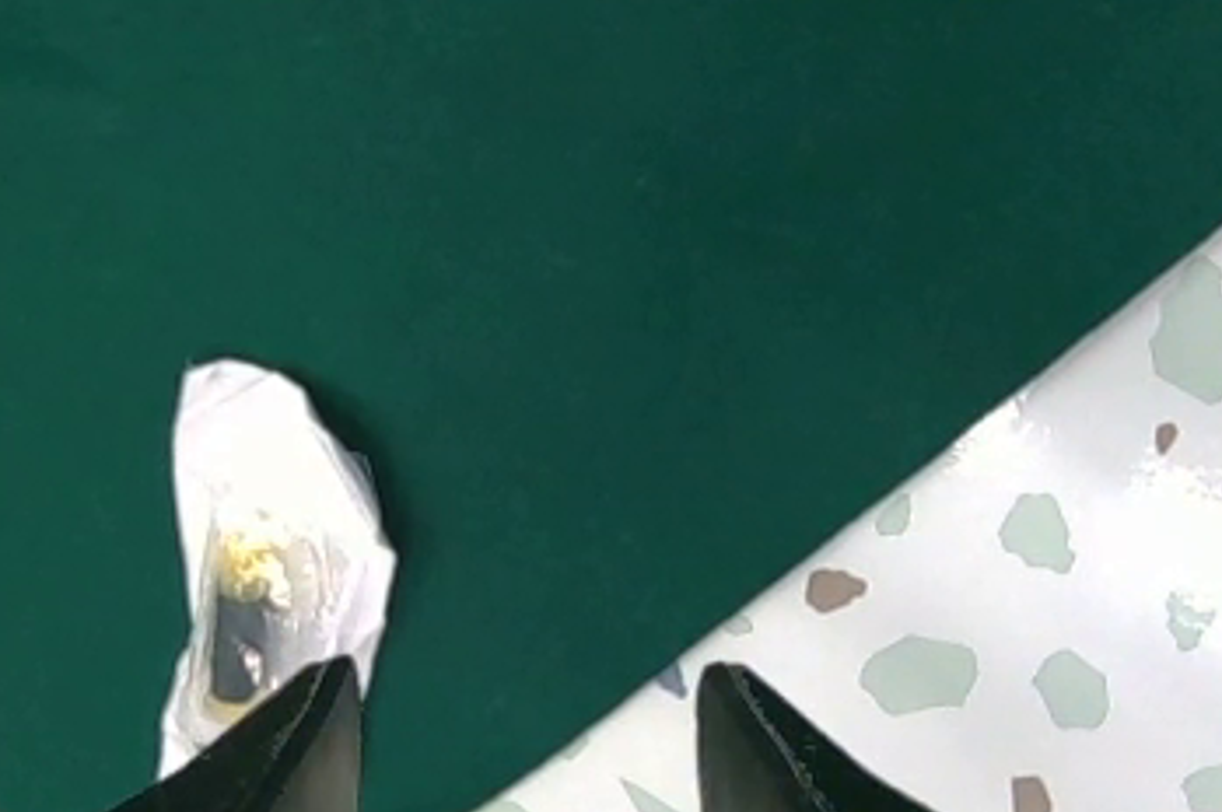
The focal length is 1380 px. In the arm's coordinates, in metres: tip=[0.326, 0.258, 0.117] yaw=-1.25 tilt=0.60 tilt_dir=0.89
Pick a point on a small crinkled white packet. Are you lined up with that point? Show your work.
Small crinkled white packet: at (288, 561)
Spot straight below the gripper: (739, 425)
Error right in the picture ≈ -0.089 m
Error up in the picture ≈ -0.037 m
Picture right, in the arm's axes = (cos(yaw), sin(yaw)) = (cos(-1.25), sin(-1.25)) = (0.315, -0.949)
Picture up, in the arm's axes = (-sin(yaw), cos(yaw)) = (0.949, 0.315)
Move = error right × picture right + error up × picture up = -0.089 × (0.315, -0.949) + (-0.037) × (0.949, 0.315) = (-0.063, 0.073) m
Goal = tip + move = (0.326, 0.258) + (-0.063, 0.073) = (0.263, 0.331) m
Length of the move = √((-0.063)² + 0.073²) = 0.096 m
Lined up (within 0.02 m)? 0.096 ≥ 0.02, so no
